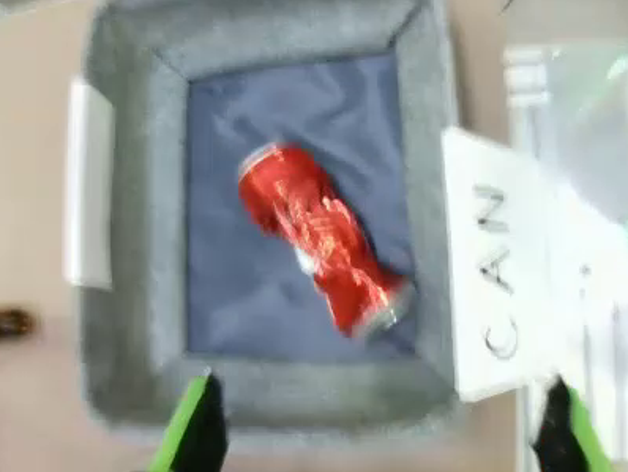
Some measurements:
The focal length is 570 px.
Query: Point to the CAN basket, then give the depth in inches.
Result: (x=134, y=187), 15.2 in
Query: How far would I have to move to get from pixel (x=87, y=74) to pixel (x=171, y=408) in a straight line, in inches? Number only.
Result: 8.6
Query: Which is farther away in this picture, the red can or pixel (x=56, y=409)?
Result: pixel (x=56, y=409)
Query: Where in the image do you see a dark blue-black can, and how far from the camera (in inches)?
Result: not visible
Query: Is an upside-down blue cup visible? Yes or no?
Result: no
